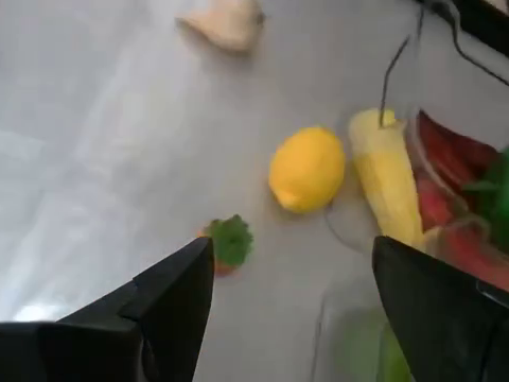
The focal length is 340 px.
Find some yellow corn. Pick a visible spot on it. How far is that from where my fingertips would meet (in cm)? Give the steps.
Where the fingertips would meet: at (293, 254), depth ≈ 11.0 cm
Yellow corn: at (380, 152), depth ≈ 26.4 cm
Forward = object depth - fingertip depth = 26.4 - 11.0 = 15.4 cm
Right of the fingertips ≈ 8.1 cm
Down from the fingertips ≈ -5.2 cm
Straight-line distance = √(forward² + right² + down²) = √(15.4² + 8.1² + (-5.2)²) = 18.2 cm
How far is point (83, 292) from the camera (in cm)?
18.4
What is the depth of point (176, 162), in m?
0.234
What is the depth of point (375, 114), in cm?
27.5
